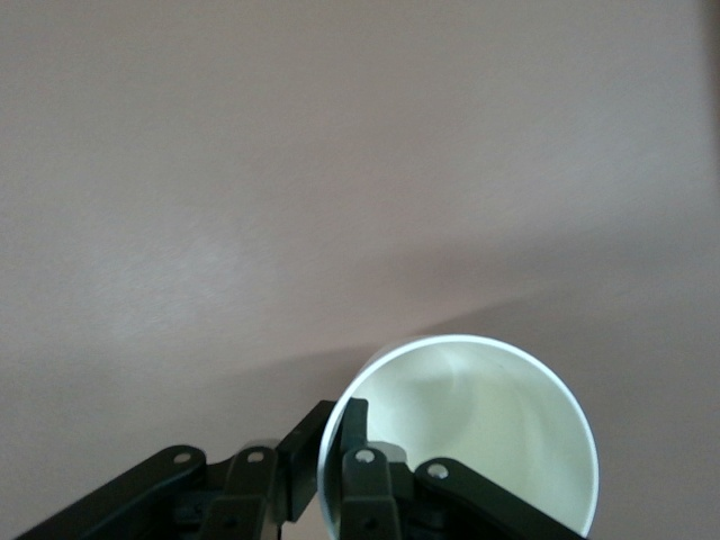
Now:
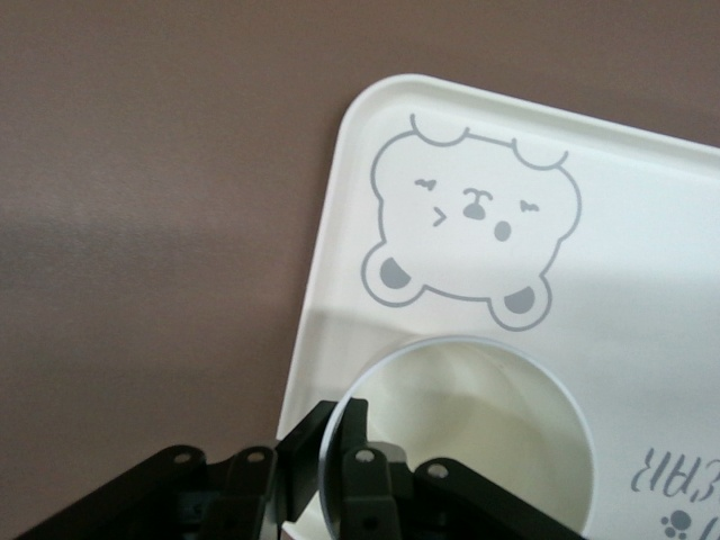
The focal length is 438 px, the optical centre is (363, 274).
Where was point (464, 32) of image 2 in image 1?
out of view
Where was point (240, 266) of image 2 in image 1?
[665, 21]
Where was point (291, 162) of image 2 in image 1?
out of view
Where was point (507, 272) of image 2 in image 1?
out of view
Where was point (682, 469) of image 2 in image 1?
out of view
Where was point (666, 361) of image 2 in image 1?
out of view
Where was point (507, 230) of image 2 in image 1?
out of view
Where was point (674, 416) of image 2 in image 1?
out of view
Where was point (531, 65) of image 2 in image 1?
out of view
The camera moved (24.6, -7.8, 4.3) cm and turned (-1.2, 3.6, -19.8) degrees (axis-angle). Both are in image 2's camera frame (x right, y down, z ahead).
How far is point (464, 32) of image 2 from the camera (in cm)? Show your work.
In image 1: out of view, so can't triangulate
Depth ≈ 20.6 cm
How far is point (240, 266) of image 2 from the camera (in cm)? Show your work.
In image 1: (665, 21)
Lens distortion: small
Without the rotation = (665, 21) rotated by (1.2, -3.6, 19.8) degrees = (695, 130)
Disparity in x = 695 − 240 = 455 px
Pixels from centre = 695 − 363 = 332 px
Depth = (focal length × move right − pixels from centre × move ahead) / disparity = (438 × 24.6 − 332 × 4.3) / 455 = (10774.8 − 1427.6) / 455 = 9347.2 / 455 = 20.5 cm
